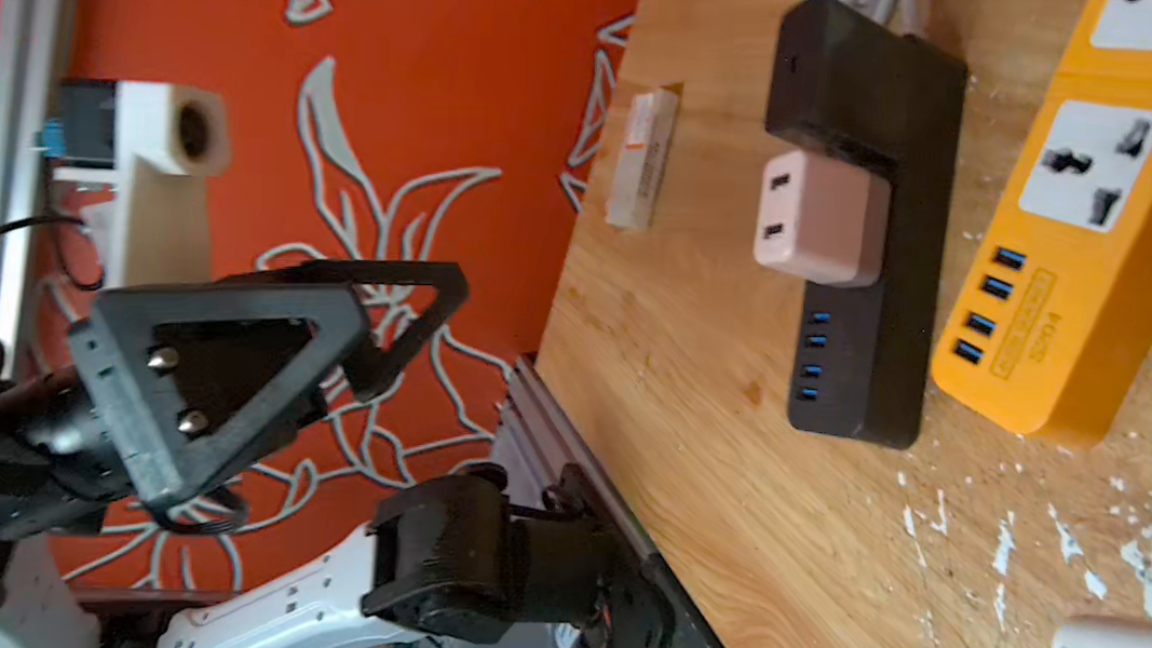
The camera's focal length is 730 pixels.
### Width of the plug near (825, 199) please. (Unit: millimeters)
Approx. 50 millimeters.

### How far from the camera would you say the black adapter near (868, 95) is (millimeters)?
Approx. 281 millimeters.

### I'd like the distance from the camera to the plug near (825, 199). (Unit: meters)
Approx. 0.273 meters.

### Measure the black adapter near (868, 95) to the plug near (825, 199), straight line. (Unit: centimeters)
Approx. 4.4 centimeters.

